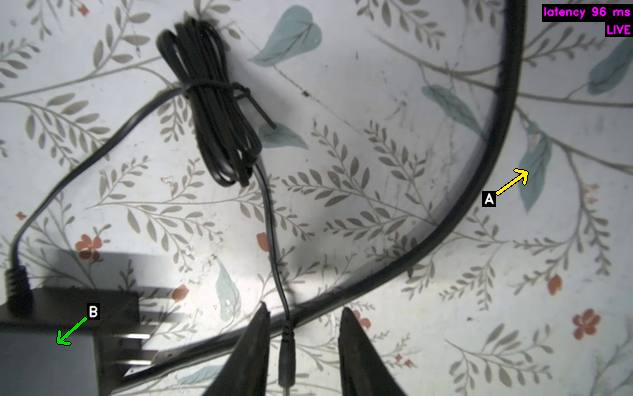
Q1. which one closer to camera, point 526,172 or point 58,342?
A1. Point 58,342.

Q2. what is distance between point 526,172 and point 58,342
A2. 21.7 centimetres.

